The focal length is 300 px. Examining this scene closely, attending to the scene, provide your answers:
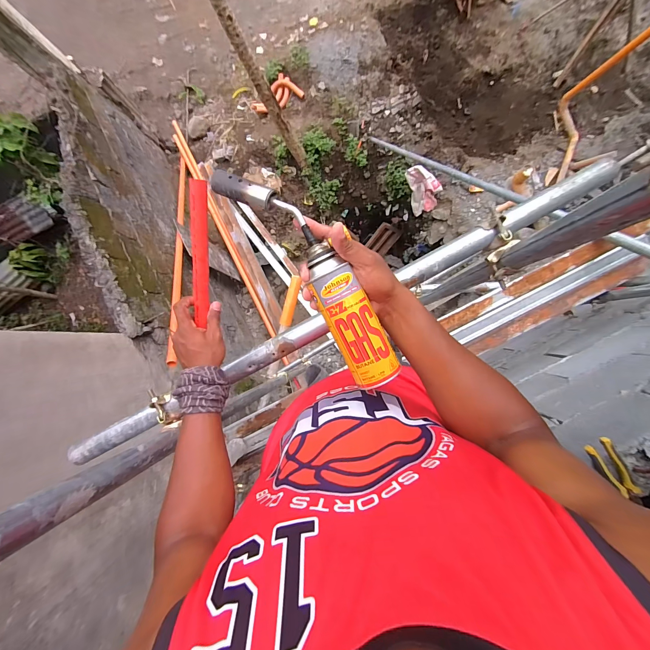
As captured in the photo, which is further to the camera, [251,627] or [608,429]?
[608,429]

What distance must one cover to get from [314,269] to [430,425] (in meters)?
0.239

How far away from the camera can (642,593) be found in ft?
0.516

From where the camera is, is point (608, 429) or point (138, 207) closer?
point (608, 429)

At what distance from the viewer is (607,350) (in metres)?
1.218

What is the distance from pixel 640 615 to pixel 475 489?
0.090 meters

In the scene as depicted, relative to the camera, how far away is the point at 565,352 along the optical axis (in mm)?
1407

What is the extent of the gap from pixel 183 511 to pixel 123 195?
99.57 inches

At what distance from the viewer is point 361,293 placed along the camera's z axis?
0.386 meters

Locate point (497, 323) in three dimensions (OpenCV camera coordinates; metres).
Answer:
(0.837, -0.006, 1.470)

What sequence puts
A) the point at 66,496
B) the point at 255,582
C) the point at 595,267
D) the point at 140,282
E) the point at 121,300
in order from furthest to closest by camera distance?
1. the point at 140,282
2. the point at 121,300
3. the point at 595,267
4. the point at 66,496
5. the point at 255,582

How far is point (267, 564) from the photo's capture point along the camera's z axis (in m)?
0.205

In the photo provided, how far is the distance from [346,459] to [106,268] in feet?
6.273

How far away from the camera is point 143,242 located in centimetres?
219.9

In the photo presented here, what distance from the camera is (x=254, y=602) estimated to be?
18.7 centimetres

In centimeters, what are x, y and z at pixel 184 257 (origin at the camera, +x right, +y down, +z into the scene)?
(-117.9, -57.0, 254.4)

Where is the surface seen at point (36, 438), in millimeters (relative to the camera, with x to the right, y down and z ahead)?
(-949, 373, 998)

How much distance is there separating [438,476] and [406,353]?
191 millimetres

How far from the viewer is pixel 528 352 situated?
1657 mm

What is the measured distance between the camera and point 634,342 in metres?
1.162

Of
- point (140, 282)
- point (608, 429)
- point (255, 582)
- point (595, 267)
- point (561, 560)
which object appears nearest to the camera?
point (561, 560)

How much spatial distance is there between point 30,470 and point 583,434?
5.442 ft

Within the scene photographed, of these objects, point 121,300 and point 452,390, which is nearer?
point 452,390
